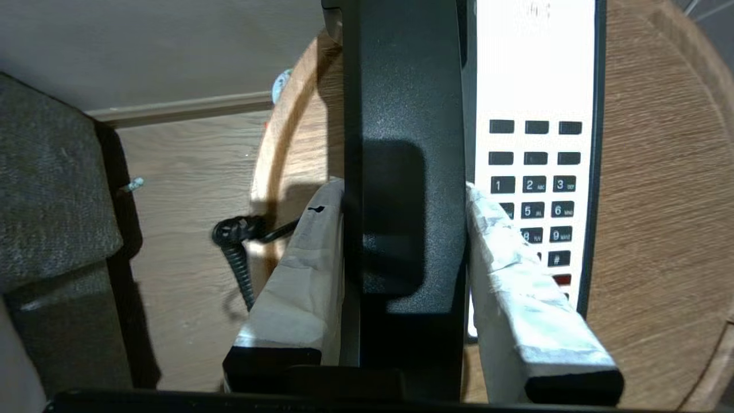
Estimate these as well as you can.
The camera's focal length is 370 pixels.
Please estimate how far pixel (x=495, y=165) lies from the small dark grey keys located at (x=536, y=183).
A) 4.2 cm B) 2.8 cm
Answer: B) 2.8 cm
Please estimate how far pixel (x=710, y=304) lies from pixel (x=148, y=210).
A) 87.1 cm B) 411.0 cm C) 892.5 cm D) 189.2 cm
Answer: A) 87.1 cm
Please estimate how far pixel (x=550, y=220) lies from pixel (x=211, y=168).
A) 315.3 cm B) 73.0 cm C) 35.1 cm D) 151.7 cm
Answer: B) 73.0 cm
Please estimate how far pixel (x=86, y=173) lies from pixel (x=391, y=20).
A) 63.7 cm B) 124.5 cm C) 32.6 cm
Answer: A) 63.7 cm
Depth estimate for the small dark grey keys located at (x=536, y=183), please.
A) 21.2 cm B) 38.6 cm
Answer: A) 21.2 cm
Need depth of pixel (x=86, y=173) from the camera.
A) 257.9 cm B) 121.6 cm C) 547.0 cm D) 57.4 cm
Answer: D) 57.4 cm
